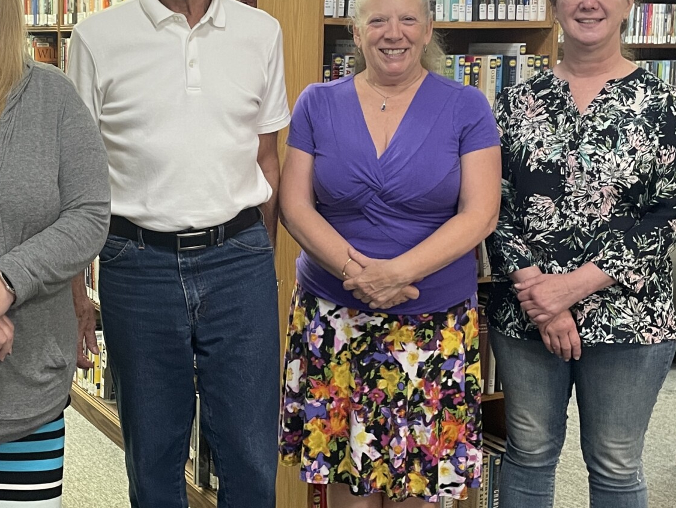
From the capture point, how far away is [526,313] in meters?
2.58

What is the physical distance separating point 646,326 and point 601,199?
29cm

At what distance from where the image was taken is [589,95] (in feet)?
8.32

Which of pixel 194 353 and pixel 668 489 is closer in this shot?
pixel 194 353

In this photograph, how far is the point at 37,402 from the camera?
184 centimetres

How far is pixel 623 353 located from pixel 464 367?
34cm

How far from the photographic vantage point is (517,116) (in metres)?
2.60

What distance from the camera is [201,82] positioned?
7.48ft

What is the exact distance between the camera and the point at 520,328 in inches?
102

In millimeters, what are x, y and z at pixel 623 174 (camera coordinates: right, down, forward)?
(607, -174, 2484)

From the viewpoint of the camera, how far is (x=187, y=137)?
226 cm

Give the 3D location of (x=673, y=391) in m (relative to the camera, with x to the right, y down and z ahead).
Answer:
(1.44, 0.59, 5.08)

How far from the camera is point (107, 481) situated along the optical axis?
3682 millimetres

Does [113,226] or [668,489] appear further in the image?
[668,489]

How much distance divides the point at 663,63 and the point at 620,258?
18.4 ft

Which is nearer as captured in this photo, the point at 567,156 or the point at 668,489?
the point at 567,156

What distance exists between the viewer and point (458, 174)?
2429 mm

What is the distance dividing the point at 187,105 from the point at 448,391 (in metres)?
0.86

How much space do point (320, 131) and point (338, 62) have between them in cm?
80

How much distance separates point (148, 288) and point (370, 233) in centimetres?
50

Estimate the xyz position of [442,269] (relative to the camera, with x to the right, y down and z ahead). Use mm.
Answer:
(218, 32, 2427)
